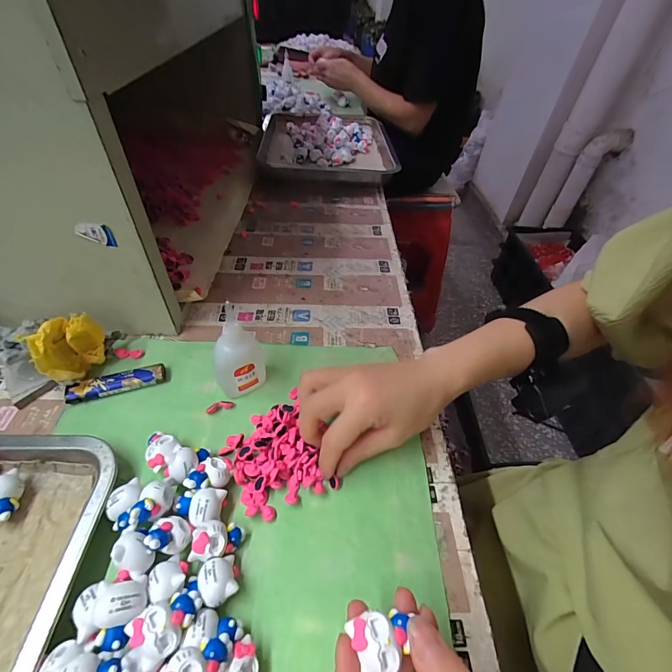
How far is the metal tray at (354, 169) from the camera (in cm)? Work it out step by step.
Edge pixels: (256, 152), (399, 164)
True span ≈ 28.6 cm
Apparent span = sqrt((399 - 256)^2 + (164 - 152)^2) = 144 px
Focal length ≈ 350 px
Distance from the camera = focal length * true span / apparent span = 350 * 28.6 / 144 = 69.5 cm
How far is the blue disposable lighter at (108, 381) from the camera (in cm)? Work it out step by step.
Edge pixels: (64, 396), (165, 371)
True span ≈ 9.5 cm
Apparent span = sqrt((165 - 64)^2 + (396 - 371)^2) = 104 px
Distance from the camera = focal length * true span / apparent span = 350 * 9.5 / 104 = 32.0 cm
